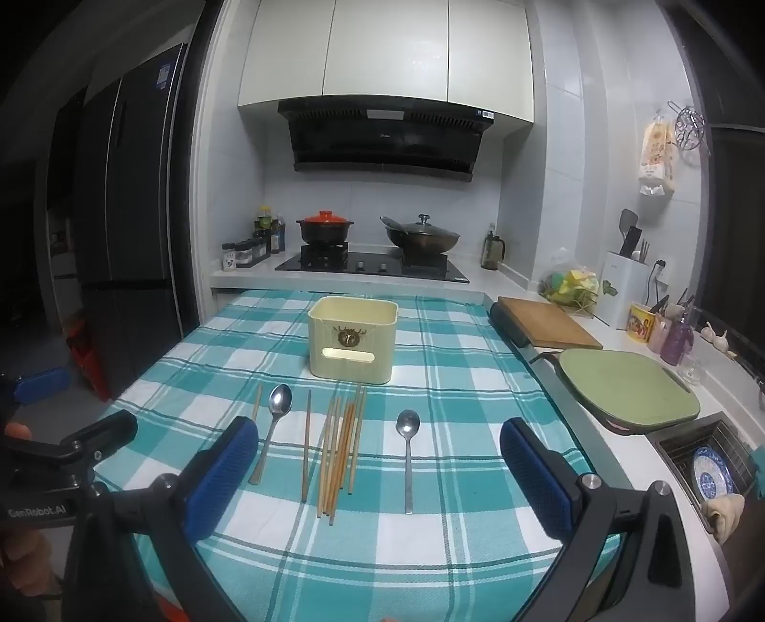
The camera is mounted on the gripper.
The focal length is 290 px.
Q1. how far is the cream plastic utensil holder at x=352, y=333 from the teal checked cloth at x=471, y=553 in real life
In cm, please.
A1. 38.4 cm.

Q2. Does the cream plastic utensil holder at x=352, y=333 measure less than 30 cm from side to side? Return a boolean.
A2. True

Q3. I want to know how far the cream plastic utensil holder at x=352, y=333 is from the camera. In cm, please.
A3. 50.4 cm.

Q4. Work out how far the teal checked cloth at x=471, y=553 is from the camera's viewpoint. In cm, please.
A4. 24.2 cm.

